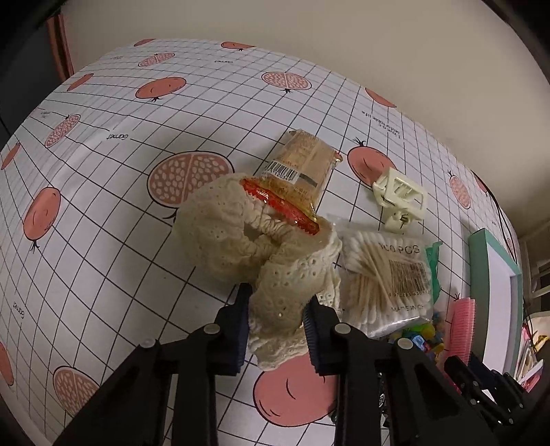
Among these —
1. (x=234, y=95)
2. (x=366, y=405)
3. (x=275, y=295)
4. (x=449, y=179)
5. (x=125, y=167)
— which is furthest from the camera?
(x=449, y=179)

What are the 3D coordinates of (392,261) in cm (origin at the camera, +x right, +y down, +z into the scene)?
(7.9, 1.7, 12.5)

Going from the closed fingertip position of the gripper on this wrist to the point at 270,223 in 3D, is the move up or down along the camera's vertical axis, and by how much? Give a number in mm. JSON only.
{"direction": "up", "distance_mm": 42}

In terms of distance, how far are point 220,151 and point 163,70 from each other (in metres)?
0.228

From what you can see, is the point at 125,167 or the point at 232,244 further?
the point at 125,167

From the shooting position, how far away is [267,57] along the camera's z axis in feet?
0.883

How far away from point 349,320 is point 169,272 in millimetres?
120

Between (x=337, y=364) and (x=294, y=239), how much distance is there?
6.6 cm

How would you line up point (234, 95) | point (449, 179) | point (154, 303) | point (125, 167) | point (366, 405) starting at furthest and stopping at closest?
point (449, 179), point (234, 95), point (125, 167), point (154, 303), point (366, 405)

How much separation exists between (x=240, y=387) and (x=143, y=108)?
29.1cm

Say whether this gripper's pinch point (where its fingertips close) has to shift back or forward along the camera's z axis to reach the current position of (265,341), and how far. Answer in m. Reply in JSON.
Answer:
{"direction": "back", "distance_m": 0.030}

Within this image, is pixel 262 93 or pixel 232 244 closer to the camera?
pixel 232 244

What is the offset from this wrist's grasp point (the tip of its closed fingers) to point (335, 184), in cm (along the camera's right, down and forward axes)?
(5.5, -8.1, 4.9)

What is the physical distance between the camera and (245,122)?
0.191 m

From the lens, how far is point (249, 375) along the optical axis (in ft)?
0.369

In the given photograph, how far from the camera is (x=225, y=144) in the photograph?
0.576ft

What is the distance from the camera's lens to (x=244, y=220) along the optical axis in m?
0.113

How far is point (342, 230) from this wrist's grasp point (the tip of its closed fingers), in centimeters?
7.5

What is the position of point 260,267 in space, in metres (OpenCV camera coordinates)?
(-0.007, 0.016, 0.107)

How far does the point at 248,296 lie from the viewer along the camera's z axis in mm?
101

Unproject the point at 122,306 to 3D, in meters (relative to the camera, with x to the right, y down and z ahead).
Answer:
(-0.104, 0.048, 0.111)

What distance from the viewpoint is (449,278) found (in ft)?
0.557

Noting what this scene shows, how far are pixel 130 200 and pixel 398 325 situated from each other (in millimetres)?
214

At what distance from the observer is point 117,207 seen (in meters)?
0.135

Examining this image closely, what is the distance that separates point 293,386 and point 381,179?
0.188 meters

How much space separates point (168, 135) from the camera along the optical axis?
0.170m

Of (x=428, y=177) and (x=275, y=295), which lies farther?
(x=428, y=177)
